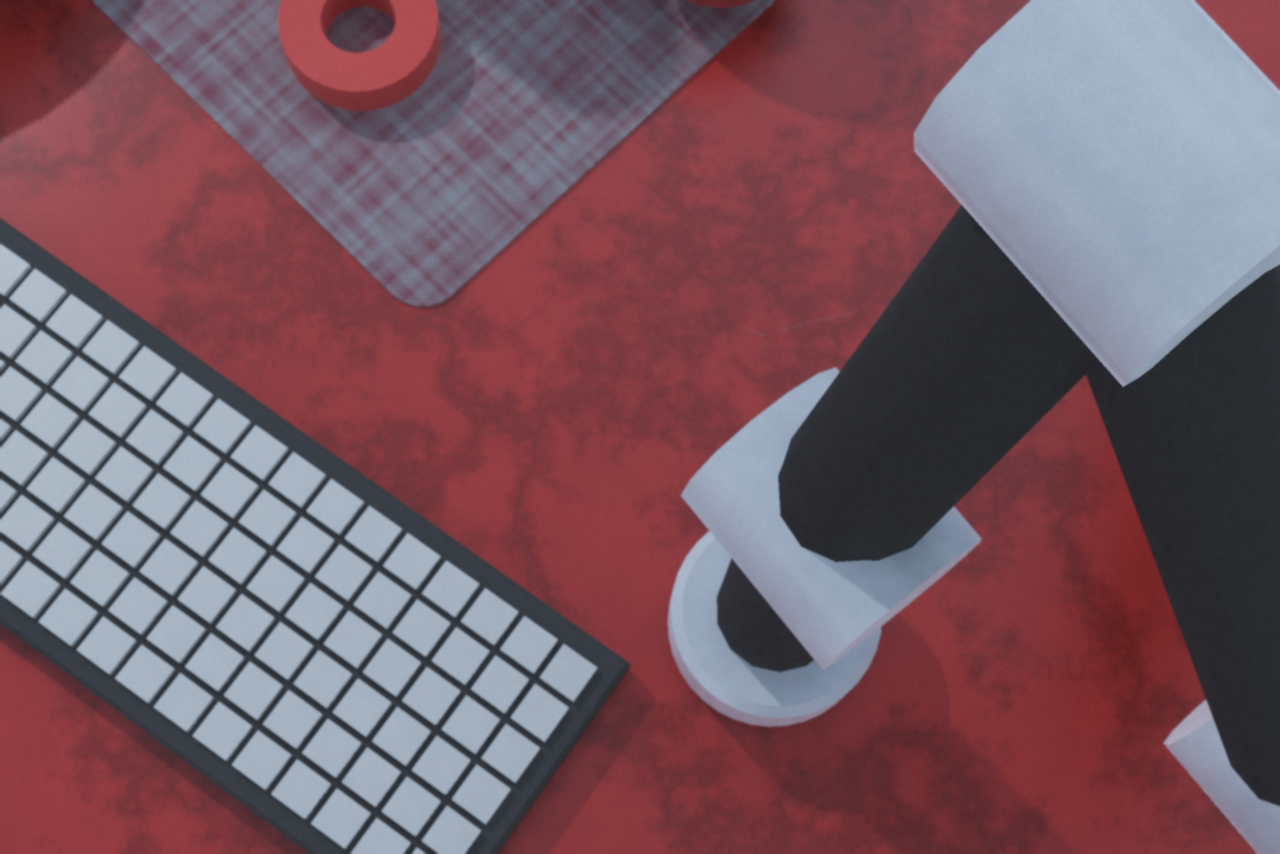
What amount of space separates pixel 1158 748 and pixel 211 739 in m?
0.371

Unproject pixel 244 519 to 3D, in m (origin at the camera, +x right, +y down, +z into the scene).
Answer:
(-0.156, 0.037, 0.748)

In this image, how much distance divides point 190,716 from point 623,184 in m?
0.283

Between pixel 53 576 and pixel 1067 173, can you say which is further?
pixel 53 576

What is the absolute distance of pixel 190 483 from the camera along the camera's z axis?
751 mm

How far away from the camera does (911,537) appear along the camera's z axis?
0.528 meters

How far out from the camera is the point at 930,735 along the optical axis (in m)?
0.750

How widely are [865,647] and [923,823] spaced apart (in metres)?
0.077

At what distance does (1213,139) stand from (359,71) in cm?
49.9

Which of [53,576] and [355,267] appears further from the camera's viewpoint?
[355,267]

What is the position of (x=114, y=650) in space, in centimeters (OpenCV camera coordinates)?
(-20.3, 8.6, 73.2)

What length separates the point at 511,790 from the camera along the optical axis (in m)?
0.725

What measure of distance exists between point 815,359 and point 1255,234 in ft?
1.427

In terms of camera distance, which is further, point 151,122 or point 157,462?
point 151,122

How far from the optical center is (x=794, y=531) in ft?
1.787

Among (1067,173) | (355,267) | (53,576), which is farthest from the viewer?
(355,267)

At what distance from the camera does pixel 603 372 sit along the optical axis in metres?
0.786

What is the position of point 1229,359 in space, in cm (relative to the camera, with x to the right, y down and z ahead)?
(12.8, -1.5, 41.0)

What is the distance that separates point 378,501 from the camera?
75.4 centimetres

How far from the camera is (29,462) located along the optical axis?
751 mm

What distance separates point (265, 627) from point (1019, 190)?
44.0 cm

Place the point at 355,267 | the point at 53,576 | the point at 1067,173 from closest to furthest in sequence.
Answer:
the point at 1067,173
the point at 53,576
the point at 355,267

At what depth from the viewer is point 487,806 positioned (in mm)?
721
